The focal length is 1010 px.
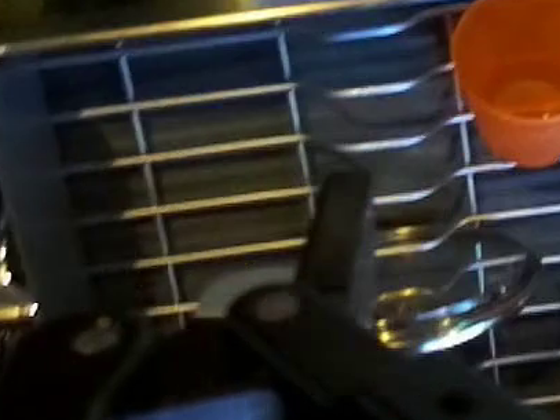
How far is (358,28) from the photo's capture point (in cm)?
49.9

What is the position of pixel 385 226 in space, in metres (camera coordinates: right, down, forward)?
(0.061, 0.010, 0.584)

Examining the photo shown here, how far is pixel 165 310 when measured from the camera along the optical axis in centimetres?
61.4

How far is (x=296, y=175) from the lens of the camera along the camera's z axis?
0.582m

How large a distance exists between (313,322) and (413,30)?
427mm

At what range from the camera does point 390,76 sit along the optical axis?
544 millimetres

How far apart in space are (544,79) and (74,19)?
0.829 ft

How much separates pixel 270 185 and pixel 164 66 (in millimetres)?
90

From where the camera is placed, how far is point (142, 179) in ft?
1.924

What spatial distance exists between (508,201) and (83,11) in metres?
0.268

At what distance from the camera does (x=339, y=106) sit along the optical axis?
22.00 inches

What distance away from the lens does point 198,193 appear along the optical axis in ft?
1.940

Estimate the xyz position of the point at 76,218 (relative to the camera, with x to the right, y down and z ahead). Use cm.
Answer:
(-11.1, 0.3, 59.2)

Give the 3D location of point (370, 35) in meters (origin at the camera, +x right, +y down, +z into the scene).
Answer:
(0.045, -0.088, 0.503)

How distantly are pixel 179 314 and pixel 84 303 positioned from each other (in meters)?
0.056

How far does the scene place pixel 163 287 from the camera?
611mm

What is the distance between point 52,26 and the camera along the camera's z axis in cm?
59.5
